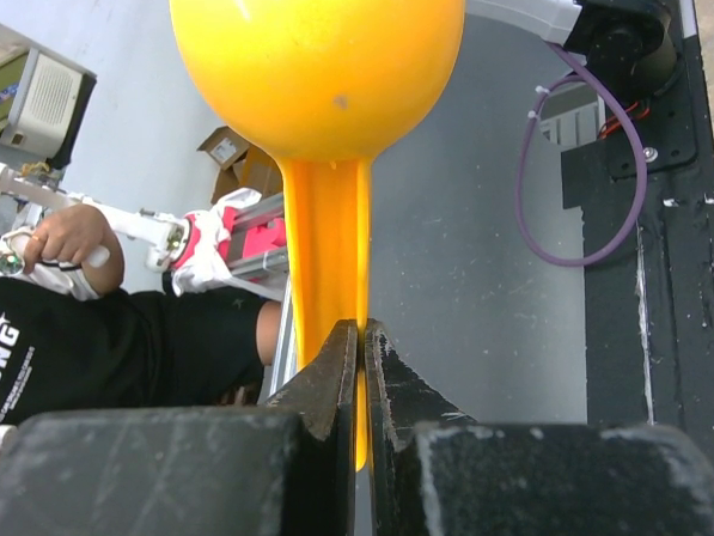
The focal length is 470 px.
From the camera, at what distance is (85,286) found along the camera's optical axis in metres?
1.075

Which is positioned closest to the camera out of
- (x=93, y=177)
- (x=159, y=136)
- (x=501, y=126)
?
(x=501, y=126)

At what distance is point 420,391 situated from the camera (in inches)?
3.39

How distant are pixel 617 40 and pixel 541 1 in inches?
2.56

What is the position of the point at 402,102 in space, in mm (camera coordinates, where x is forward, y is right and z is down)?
(93, 9, -33)

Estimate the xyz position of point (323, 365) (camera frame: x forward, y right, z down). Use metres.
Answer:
(0.101, -0.007, 0.021)

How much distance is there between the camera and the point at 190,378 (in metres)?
1.041

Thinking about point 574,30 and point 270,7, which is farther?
point 574,30

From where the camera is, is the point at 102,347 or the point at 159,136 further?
the point at 159,136

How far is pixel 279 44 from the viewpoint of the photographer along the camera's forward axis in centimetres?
8.0

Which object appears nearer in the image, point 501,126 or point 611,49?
point 611,49

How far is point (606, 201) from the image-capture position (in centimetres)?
43.4

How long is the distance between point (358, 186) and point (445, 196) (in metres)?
0.486

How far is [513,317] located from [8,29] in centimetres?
222.4

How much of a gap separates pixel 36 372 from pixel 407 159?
857mm

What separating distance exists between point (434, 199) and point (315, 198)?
1.624 ft

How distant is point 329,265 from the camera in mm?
128

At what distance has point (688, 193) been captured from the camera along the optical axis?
15.34 inches

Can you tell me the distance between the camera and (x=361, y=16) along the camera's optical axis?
0.081 metres

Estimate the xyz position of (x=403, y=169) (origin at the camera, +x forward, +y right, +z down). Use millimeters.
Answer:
(653, 65, -137)

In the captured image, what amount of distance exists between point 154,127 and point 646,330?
7.352 ft

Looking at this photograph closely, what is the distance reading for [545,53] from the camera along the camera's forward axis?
1.751 ft

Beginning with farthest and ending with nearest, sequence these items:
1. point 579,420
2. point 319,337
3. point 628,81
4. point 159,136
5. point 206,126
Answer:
point 206,126 → point 159,136 → point 628,81 → point 319,337 → point 579,420
